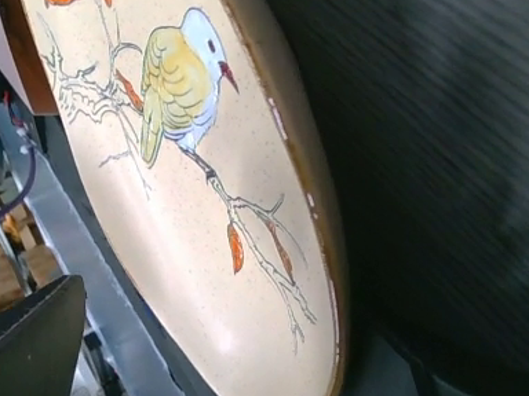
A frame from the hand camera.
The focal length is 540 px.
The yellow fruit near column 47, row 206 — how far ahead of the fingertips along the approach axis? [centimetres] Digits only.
Yellow fruit not visible
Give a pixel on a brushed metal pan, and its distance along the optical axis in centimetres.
Brushed metal pan not visible
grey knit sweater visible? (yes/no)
No
